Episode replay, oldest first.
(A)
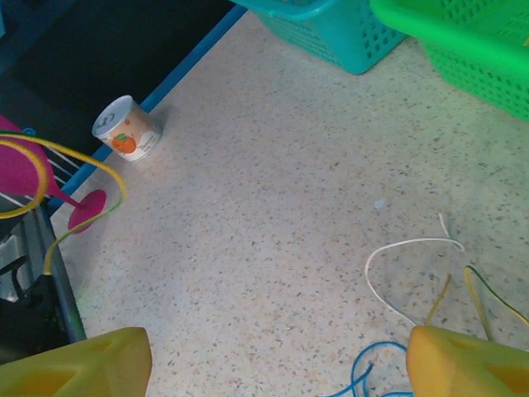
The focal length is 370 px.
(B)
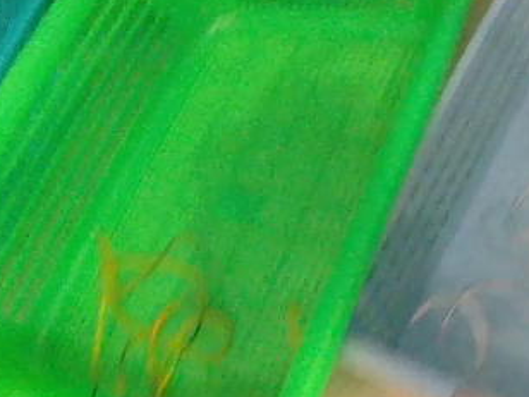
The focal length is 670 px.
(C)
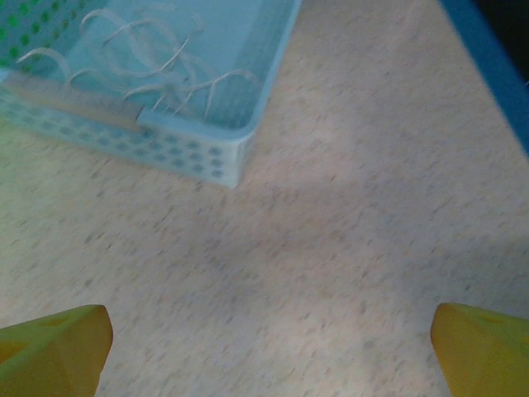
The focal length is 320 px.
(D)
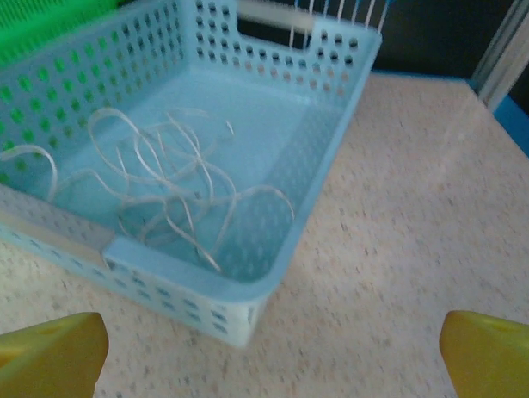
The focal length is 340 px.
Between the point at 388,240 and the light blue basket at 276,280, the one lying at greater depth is the point at 388,240.
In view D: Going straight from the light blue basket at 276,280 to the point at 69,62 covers 229 mm.
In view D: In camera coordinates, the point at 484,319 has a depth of 82 mm.
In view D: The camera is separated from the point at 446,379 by 183 mm.
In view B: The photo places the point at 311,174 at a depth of 425 mm.
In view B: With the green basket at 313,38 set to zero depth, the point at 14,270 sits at -67 mm.
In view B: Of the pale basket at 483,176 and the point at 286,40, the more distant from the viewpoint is the point at 286,40.
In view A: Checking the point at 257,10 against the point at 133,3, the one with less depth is the point at 257,10.
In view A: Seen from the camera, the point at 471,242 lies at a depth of 235 mm.
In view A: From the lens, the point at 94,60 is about 613 mm away.
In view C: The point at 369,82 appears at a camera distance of 331 mm.
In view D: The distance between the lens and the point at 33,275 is 203 mm.
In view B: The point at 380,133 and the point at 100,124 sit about 191 mm from each other.
